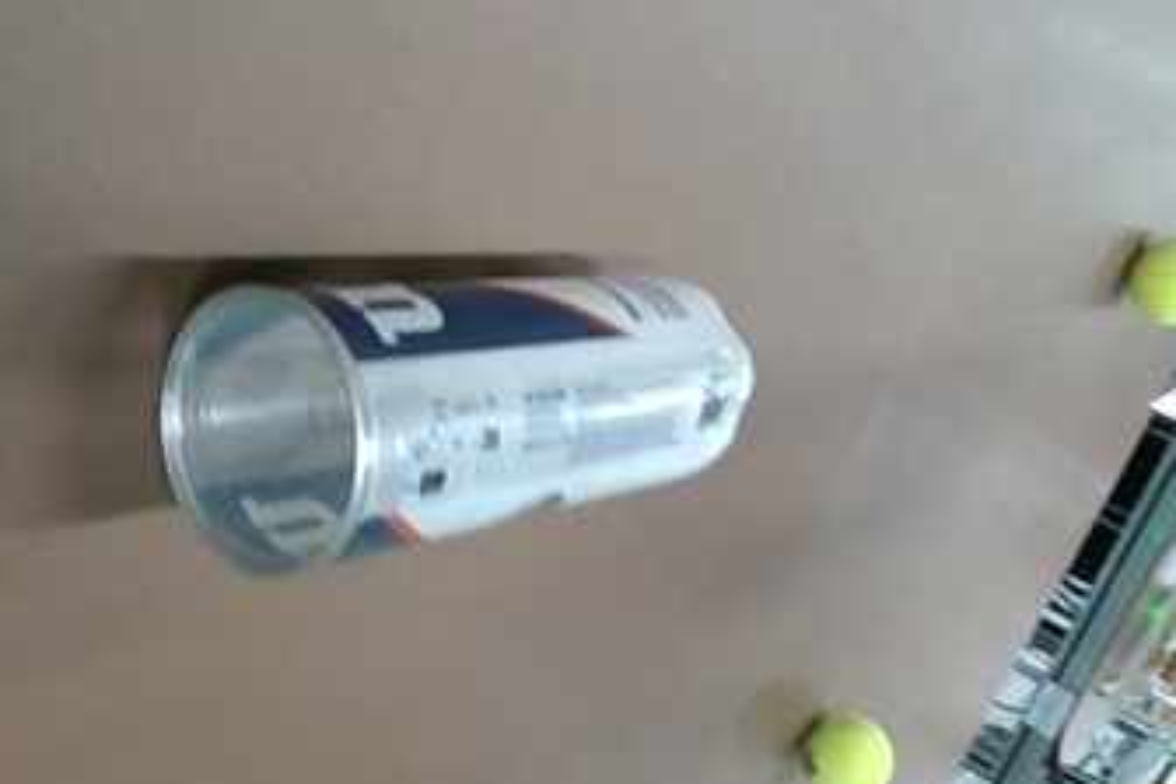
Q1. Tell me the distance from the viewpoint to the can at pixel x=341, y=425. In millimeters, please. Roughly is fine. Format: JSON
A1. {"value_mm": 338}

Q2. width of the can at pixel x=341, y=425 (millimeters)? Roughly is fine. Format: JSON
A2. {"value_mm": 71}

